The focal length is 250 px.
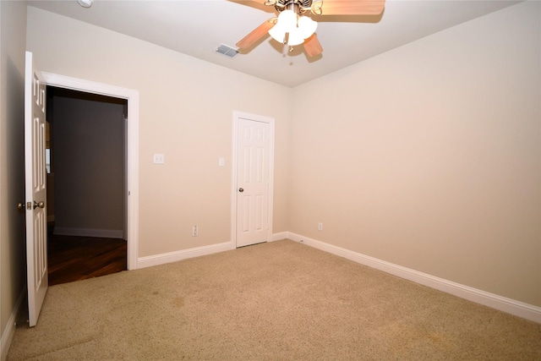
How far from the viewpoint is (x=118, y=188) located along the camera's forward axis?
14.9ft

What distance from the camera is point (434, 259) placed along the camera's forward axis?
2.68m

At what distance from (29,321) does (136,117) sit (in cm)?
212

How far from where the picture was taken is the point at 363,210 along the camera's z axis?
3311 mm

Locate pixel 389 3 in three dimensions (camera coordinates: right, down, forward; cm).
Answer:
(105, -157, 220)

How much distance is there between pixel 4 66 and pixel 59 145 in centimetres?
360

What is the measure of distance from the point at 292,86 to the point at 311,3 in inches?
103

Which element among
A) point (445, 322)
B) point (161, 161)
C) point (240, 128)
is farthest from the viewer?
point (240, 128)

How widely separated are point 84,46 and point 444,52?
3776 millimetres

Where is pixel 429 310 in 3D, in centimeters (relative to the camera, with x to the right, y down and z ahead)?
(143, 117, 221)

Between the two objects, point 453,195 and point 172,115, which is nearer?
point 453,195

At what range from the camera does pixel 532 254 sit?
210 centimetres

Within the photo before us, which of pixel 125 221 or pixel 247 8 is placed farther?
pixel 125 221

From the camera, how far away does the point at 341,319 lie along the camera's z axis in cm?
206

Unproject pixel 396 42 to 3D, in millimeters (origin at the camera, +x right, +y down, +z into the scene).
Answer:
(1436, -1576, 2830)

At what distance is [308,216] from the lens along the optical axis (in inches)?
163

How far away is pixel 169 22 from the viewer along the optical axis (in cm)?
257

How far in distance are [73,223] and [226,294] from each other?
389 centimetres

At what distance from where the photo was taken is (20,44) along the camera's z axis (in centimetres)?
213

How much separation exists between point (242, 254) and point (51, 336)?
7.16 ft

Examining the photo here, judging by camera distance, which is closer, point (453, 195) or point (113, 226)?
point (453, 195)

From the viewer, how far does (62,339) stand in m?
1.76

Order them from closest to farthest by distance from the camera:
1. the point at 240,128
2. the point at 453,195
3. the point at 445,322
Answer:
the point at 445,322, the point at 453,195, the point at 240,128
